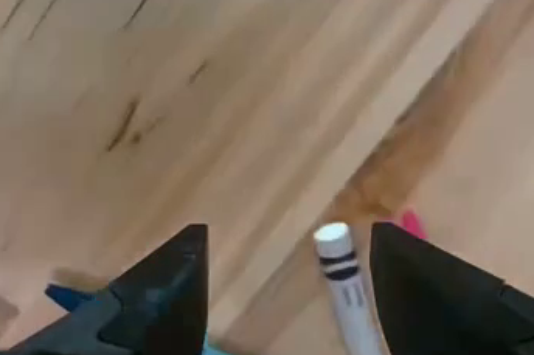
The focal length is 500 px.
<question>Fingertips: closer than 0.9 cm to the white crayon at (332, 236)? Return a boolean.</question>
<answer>false</answer>
